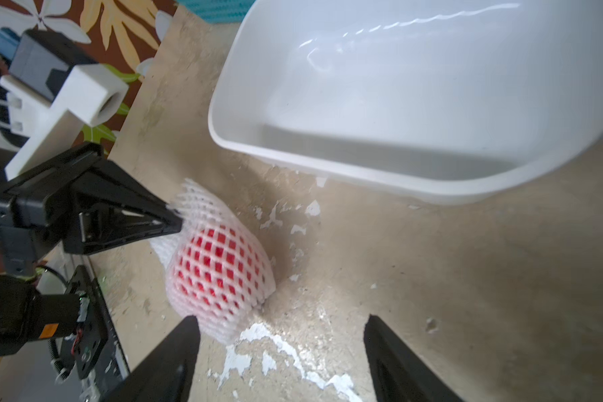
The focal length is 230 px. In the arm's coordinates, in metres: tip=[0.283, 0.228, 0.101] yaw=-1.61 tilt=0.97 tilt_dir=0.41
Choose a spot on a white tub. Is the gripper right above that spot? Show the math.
White tub: at (434, 101)
Spot straight below the gripper: (347, 315)
Offset right in the image ≈ 0.083 m
Offset up in the image ≈ 0.138 m
Image right, in the arm's axes = (cos(yaw), sin(yaw)) = (cos(-1.61), sin(-1.61)) = (-0.039, -0.999)
Image up, in the arm's axes = (-sin(yaw), cos(yaw)) = (0.999, -0.039)
Move = offset right × image right + offset up × image up = 0.083 × (-0.039, -0.999) + 0.138 × (0.999, -0.039) = (0.135, -0.088) m
Target = tip + move = (0.283, 0.228) + (0.135, -0.088) = (0.418, 0.140) m
Length of the move = √(0.135² + (-0.088)²) = 0.161 m
Lined up (within 0.02 m)? 0.161 ≥ 0.02, so no
